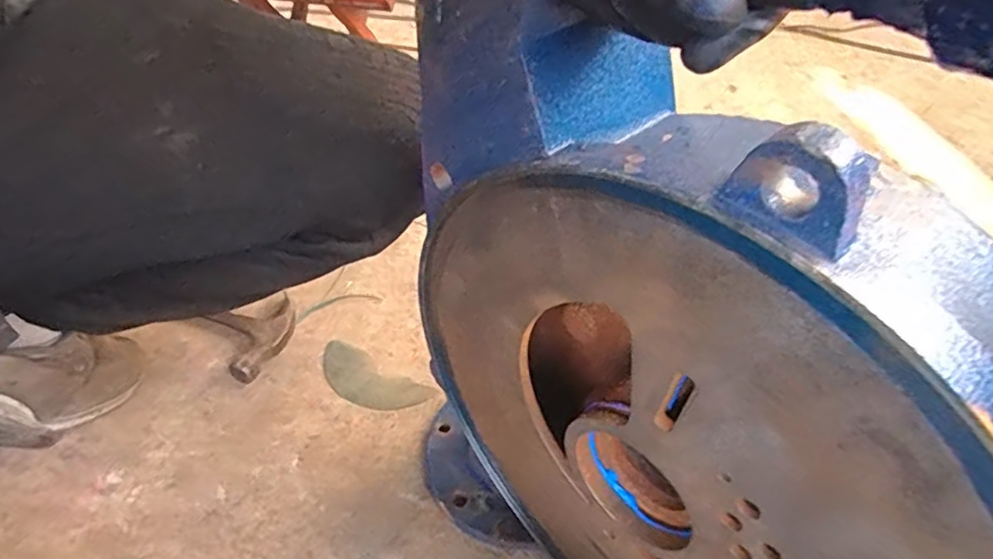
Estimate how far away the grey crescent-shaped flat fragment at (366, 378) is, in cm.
71.0
